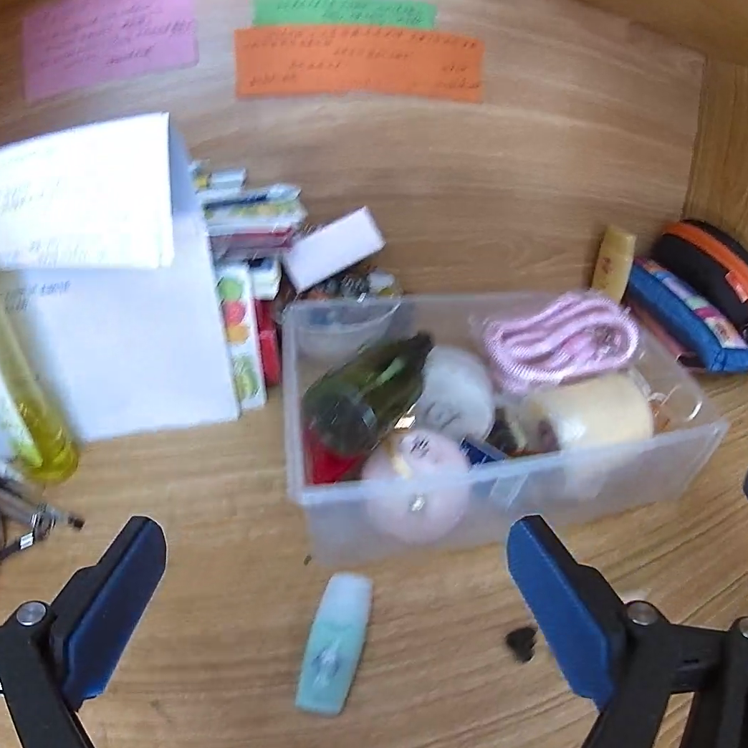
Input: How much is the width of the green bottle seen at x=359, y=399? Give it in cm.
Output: About 3.8 centimeters.
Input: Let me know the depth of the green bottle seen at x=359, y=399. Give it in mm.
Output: About 190 millimeters.
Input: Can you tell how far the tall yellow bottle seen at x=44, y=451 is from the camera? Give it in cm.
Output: About 25.4 centimeters.
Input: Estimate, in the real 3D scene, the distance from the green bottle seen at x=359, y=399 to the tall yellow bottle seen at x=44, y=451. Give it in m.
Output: About 0.223 meters.
